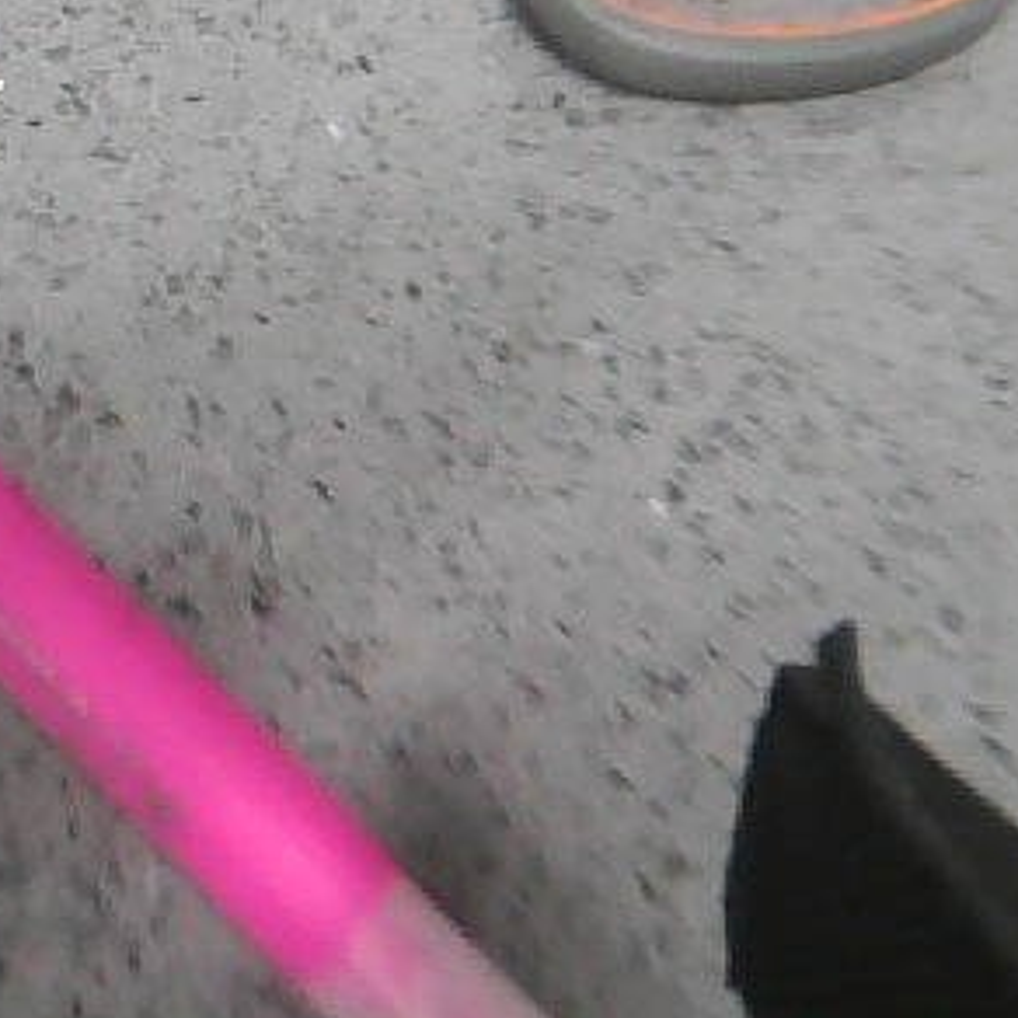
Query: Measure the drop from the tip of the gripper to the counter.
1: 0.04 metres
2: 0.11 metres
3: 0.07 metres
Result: 3
